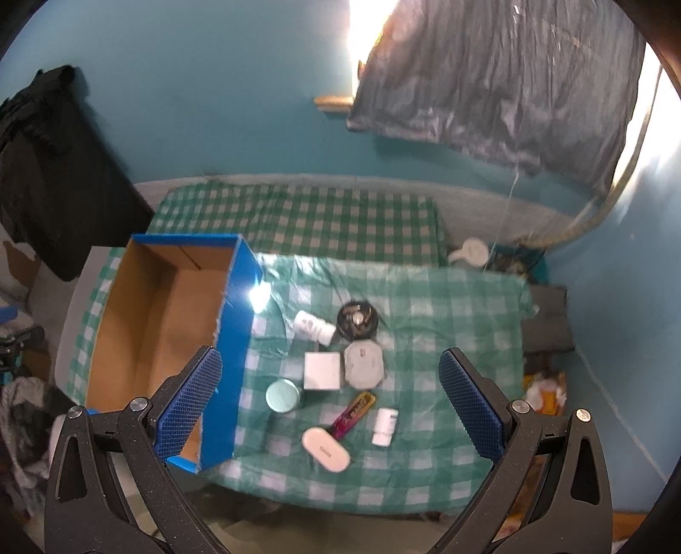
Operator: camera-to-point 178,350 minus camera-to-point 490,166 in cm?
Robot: -34.9cm.
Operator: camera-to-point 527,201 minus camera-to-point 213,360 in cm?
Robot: 69.9cm.
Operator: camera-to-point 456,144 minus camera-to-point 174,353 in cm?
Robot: 23.3cm.
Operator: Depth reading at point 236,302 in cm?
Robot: 32.9cm.
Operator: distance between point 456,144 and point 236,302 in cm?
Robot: 68.3cm.
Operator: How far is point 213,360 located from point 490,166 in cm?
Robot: 96.0cm.
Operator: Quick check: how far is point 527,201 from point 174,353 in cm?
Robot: 121.8cm.
